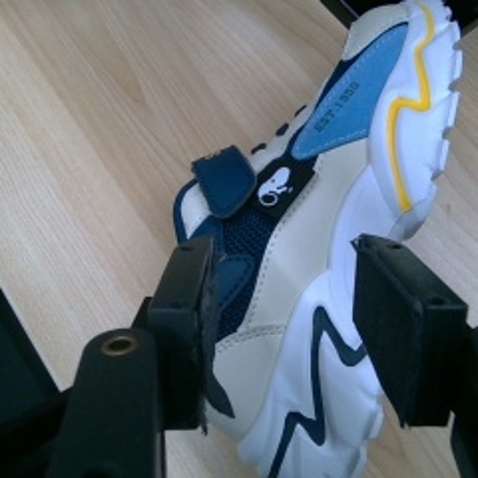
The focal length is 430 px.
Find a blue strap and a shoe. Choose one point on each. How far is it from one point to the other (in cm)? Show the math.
Blue strap: at (224, 172), depth ≈ 17.0 cm
Shoe: at (331, 184), depth ≈ 15.7 cm
Gap across the image ≈ 4.0 cm
Depth gap = 17.0 - 15.7 = 1.3 cm
Distance = √(gap across the image² + depth gap²) = √(4.0² + 1.3²) = 4.2 cm
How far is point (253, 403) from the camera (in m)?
0.149
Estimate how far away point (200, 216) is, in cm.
16.8
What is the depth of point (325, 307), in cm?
14.8
